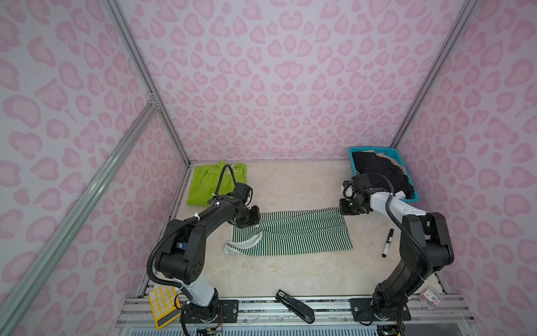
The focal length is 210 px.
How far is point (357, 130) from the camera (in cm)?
111.5
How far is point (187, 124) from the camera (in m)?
1.073
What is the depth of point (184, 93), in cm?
95.5
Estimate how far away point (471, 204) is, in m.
0.747
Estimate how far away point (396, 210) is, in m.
0.563
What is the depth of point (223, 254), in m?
0.871
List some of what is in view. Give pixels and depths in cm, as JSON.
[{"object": "teal plastic laundry basket", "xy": [393, 154], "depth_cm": 113.2}, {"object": "small white red box", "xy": [427, 299], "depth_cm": 75.3}, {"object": "black stapler", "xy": [303, 311], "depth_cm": 69.8}, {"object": "black garment in basket", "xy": [399, 182], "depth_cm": 99.3}, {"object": "aluminium base rail", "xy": [452, 317], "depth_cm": 73.5}, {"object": "pink garment in basket", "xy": [381, 154], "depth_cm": 114.7}]
